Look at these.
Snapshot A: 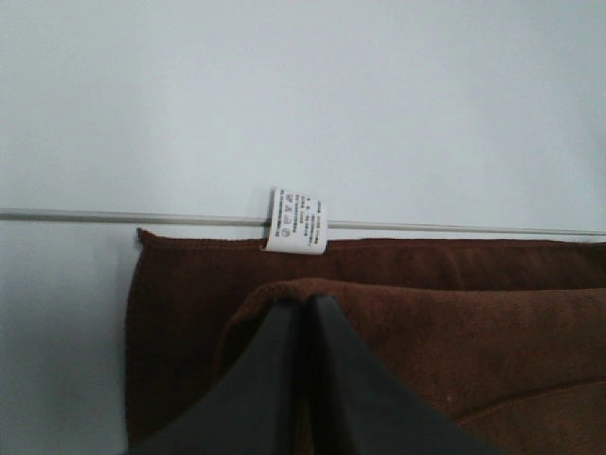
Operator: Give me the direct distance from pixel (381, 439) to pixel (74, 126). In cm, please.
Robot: 17.1
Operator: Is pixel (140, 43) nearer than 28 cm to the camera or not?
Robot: yes
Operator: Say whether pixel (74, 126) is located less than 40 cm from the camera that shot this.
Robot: yes
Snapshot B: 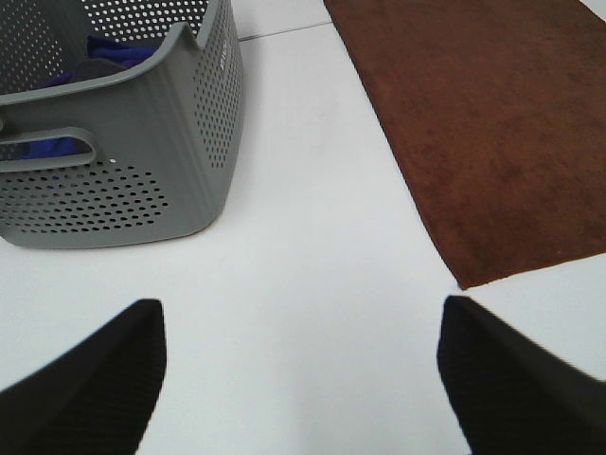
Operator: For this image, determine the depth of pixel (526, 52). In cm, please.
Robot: 60.3
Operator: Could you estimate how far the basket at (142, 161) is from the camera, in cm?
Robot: 37.7
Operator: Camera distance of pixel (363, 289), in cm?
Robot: 41.3
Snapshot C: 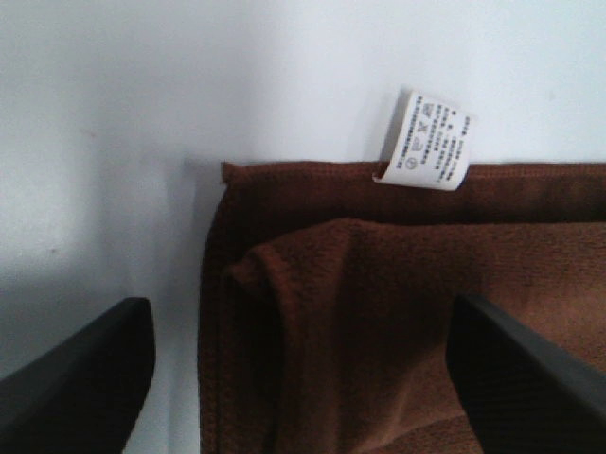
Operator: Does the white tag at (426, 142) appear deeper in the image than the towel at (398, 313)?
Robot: yes
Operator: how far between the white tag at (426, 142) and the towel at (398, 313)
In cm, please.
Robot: 6.5
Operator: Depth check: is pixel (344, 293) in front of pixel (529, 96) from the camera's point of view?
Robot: yes
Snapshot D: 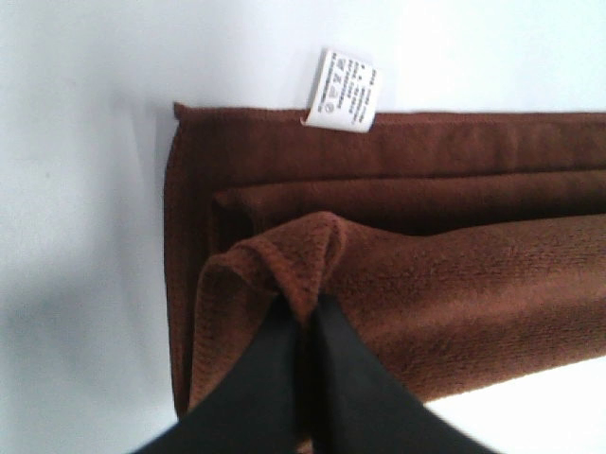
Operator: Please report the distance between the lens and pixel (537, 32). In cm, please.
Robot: 25.0
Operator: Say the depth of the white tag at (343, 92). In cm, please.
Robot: 20.4
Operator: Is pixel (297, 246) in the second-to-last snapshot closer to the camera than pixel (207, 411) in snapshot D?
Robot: no
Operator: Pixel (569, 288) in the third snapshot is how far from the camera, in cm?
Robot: 15.3
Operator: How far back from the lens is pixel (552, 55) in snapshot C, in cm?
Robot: 18.5
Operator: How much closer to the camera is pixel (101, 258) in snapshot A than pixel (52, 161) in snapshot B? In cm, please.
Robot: 18.6
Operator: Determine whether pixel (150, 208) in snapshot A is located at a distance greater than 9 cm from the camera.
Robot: yes
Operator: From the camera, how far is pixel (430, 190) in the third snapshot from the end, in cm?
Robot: 47.5
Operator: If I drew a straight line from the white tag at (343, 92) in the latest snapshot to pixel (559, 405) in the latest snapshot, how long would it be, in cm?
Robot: 21.8
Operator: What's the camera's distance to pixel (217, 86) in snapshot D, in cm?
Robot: 18.5
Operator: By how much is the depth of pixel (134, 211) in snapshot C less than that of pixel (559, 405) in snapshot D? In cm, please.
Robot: 13.9
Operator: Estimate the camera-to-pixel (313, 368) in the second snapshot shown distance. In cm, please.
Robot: 37.2
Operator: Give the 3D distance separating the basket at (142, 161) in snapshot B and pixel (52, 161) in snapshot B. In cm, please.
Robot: 6.5
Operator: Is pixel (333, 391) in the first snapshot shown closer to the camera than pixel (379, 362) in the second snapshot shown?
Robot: yes
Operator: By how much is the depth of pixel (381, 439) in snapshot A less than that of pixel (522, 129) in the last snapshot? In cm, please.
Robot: 18.4
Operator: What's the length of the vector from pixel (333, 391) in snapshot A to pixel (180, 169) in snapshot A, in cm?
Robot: 14.5
